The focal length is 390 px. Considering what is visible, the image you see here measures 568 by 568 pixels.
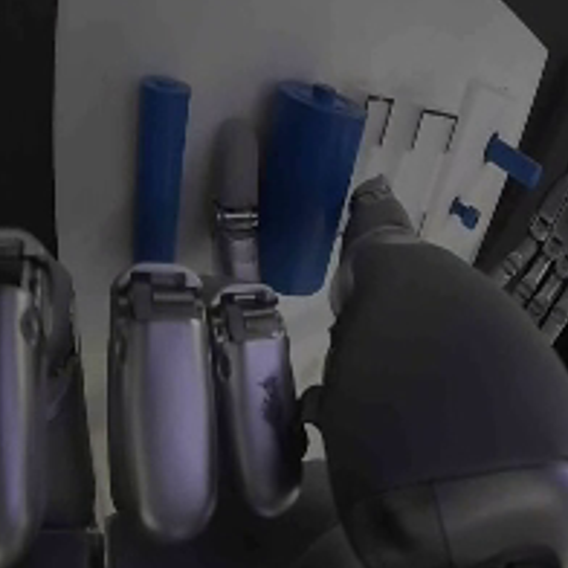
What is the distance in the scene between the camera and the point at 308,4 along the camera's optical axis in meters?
0.12

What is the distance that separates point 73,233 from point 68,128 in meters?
0.03

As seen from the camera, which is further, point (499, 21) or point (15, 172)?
point (499, 21)

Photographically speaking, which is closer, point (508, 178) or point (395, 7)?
point (395, 7)

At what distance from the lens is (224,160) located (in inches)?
4.94

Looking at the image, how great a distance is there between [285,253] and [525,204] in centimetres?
47.0

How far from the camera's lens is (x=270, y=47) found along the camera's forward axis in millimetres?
120

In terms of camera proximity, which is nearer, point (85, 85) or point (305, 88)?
point (85, 85)

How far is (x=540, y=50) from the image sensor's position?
0.923ft

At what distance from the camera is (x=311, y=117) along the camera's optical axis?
115 mm

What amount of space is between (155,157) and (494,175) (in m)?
0.31

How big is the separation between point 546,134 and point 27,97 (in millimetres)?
512

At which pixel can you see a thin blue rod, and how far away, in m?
(160,157), 0.100 m

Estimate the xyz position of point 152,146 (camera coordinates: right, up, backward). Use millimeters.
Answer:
(-35, 29, -99)

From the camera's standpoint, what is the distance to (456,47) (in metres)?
0.19

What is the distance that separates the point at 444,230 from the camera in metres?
0.29

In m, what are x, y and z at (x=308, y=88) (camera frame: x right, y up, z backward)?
(0.008, 0.054, -0.129)

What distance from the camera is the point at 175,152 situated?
0.333 feet

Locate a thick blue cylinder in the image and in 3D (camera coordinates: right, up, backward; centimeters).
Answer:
[305,178], at (0.7, 2.7, -12.4)
